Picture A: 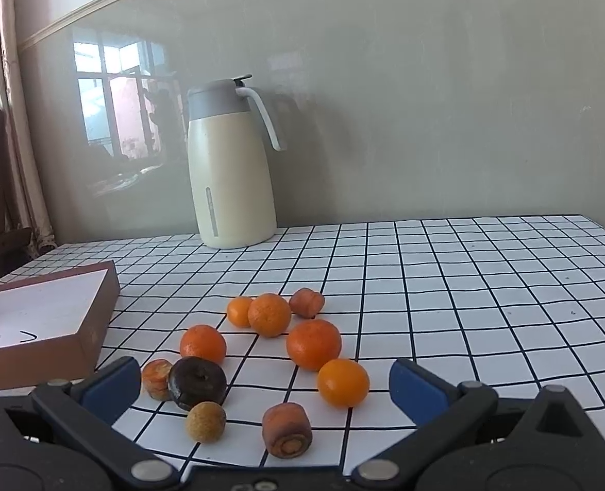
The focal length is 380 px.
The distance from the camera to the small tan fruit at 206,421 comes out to 22 cm.
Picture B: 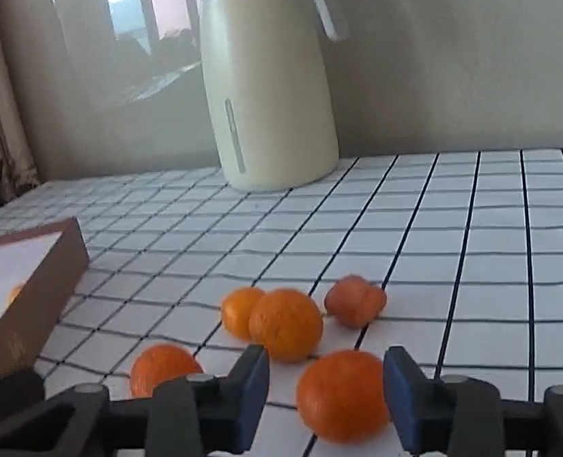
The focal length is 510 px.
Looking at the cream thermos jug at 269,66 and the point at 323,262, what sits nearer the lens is the point at 323,262.
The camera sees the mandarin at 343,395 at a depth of 20 cm.
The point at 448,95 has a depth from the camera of 55 cm.
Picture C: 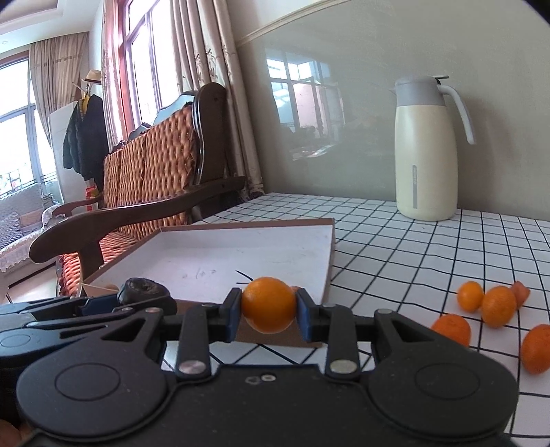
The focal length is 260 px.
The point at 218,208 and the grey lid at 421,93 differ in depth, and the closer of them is the grey lid at 421,93.
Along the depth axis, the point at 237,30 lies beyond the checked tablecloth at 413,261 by 39 cm.
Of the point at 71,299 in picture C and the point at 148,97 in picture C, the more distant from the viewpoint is the point at 148,97 in picture C.
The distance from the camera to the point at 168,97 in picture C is 132 cm.
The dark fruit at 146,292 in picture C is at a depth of 17 cm.
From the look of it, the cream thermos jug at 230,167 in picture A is 58 cm from the camera.
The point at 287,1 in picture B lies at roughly 48 cm from the camera.
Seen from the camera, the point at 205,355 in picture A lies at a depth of 30 cm.
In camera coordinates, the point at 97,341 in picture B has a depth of 33 cm.
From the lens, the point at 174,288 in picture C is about 34 cm away.
